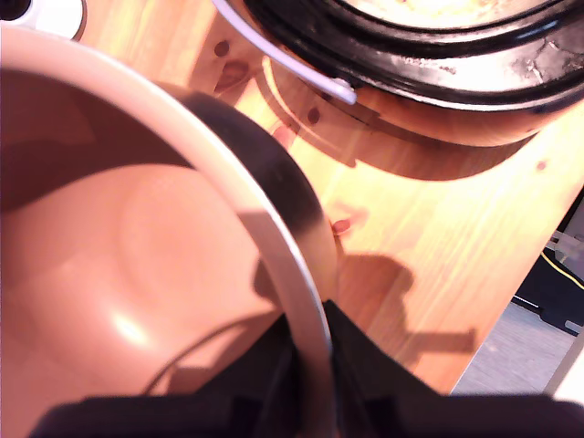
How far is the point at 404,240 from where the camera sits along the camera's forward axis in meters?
0.295

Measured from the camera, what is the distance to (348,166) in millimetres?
301

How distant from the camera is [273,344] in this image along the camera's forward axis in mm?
101

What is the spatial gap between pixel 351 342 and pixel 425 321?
0.216 m

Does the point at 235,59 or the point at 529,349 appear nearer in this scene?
the point at 235,59

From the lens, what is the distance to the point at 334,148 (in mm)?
302

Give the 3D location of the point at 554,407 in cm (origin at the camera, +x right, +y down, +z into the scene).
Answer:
(3.4, 2.5, 5.4)

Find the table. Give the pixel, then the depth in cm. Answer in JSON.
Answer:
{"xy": [437, 247], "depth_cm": 29.0}

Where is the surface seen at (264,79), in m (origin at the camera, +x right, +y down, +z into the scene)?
(-0.023, -0.103, 0.309)

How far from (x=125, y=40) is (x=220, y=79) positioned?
0.088m

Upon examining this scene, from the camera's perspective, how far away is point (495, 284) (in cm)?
28.3

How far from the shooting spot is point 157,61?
327 mm

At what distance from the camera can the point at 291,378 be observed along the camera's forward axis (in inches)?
3.95

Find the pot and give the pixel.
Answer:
[137,265]

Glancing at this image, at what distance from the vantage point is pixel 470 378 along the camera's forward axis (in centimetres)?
86.5

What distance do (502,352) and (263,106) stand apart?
783mm

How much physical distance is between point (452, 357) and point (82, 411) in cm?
28.5

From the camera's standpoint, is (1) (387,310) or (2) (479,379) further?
(2) (479,379)
